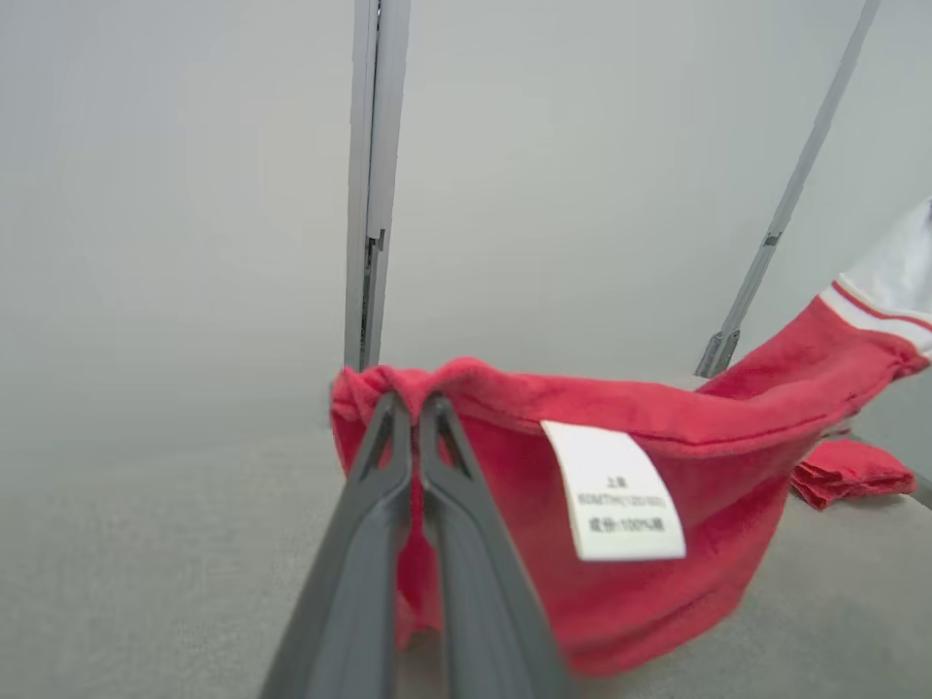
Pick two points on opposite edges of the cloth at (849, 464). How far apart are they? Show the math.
Physical size: about 6.3 cm
Endpoints: (845, 440), (856, 497)
Size in the image = sqrt((856 - 845)^2 + (497 - 440)^2) = 58 px
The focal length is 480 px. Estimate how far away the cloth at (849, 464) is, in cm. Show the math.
Depth = focal length * physical size / size in the image = 480 * 6.3 / 58 = 52.1 cm
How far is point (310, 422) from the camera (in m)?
0.87
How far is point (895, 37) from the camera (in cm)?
94.1
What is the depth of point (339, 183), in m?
0.69
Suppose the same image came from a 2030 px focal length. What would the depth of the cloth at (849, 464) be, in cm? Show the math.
Depth = focal length * physical size / size in the image = 2030 * 6.3 / 58 = 220.5 cm
